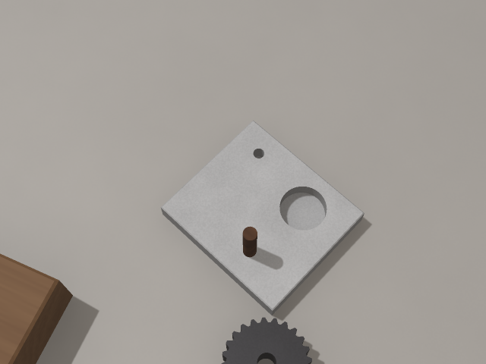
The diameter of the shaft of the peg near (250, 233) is 0.2 in.
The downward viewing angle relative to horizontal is 67°.
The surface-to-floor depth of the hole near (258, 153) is 0.3 in.
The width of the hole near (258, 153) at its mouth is 0.2 in.
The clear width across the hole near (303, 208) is 0.8 in.
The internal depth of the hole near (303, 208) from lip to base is 0.3 in.
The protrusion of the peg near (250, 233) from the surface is 0.9 in.
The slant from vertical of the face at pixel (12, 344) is 90°.
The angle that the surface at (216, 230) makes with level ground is 0°.
